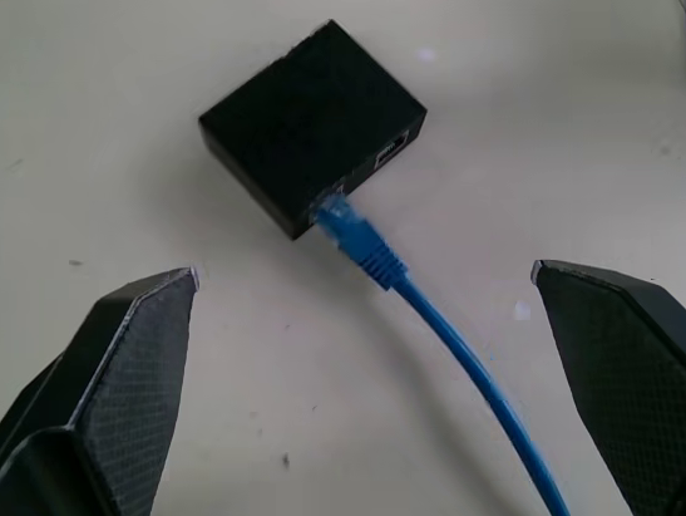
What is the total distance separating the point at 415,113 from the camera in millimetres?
156

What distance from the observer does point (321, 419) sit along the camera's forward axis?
143 mm

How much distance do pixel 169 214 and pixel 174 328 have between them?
0.080 metres

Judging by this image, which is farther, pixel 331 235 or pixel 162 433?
pixel 331 235

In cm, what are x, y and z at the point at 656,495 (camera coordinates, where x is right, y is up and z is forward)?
(4.3, -3.2, 6.8)

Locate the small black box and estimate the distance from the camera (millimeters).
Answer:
[311,122], 153 millimeters

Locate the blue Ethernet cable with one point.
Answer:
[469, 360]

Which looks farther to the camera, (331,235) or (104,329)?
(331,235)

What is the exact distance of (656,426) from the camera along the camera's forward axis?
6.8 centimetres

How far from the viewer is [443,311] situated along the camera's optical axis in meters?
0.154

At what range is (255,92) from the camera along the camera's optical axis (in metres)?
0.155

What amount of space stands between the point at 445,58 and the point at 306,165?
76mm

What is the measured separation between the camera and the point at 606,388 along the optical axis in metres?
0.079

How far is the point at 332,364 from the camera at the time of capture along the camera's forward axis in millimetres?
148

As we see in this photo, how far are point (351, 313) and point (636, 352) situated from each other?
0.090m

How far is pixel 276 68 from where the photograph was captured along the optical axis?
0.517 ft

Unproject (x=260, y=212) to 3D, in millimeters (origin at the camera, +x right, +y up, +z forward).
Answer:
(-27, 15, 161)

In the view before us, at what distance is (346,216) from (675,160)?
123 millimetres
